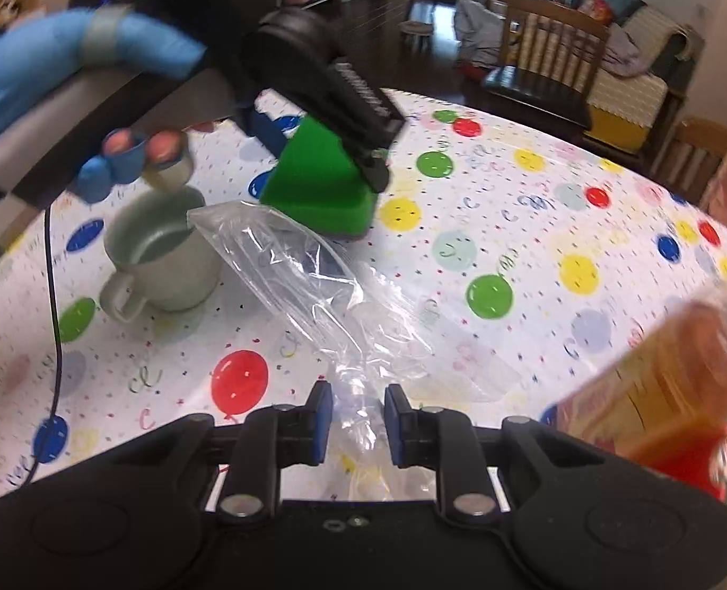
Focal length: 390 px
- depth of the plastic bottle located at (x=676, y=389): 14 cm
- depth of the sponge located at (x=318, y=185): 24 cm
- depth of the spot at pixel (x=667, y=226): 39 cm
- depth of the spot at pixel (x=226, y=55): 17 cm
